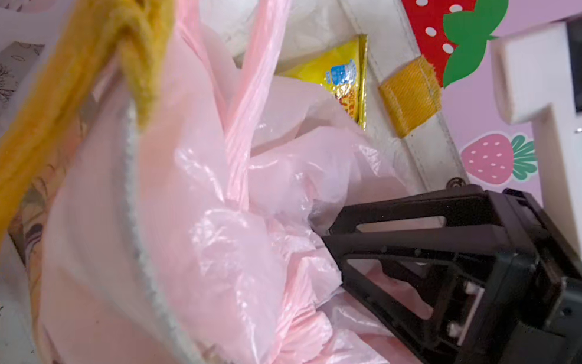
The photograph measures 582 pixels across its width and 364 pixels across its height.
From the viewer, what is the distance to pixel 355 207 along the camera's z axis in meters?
0.204

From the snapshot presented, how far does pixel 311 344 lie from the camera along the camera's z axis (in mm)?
134

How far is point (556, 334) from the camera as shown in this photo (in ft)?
0.450

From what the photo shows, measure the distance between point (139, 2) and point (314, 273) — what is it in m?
0.104

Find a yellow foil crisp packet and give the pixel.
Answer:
(333,83)

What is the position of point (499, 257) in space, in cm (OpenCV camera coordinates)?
(7.6, 2.6, 14.4)

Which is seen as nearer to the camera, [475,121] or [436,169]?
[436,169]

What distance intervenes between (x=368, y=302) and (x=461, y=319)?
1.54 inches

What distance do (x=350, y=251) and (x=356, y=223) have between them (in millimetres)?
28

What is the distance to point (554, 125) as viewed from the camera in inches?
5.66

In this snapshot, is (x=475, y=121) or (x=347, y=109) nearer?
(x=347, y=109)

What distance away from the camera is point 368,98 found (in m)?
0.255

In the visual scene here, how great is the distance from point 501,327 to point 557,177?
0.186ft

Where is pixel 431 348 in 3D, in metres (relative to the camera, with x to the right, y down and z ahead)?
(0.059, 0.066, 0.163)

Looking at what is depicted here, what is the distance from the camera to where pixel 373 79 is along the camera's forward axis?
257 mm

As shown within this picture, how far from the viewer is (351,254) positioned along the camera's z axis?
176 mm

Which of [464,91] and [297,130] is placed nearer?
[297,130]

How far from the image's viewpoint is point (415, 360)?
0.572 ft
